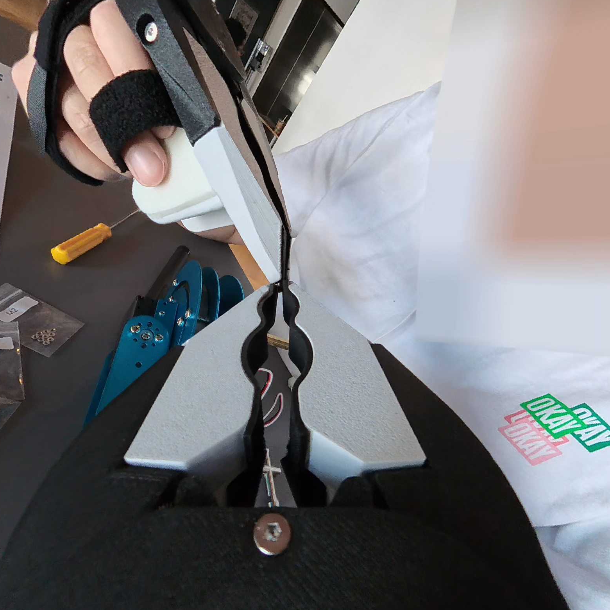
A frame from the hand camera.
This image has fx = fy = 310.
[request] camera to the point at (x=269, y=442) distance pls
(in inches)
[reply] About 10.9 inches from the camera.
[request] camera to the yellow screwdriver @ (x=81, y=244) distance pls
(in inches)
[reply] About 11.0 inches from the camera.
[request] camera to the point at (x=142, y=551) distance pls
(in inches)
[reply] About 1.8 inches from the camera.
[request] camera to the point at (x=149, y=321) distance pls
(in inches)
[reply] About 7.0 inches from the camera.
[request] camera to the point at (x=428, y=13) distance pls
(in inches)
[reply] About 91.5 inches from the camera.
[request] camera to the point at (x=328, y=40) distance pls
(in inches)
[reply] About 196.6 inches from the camera.
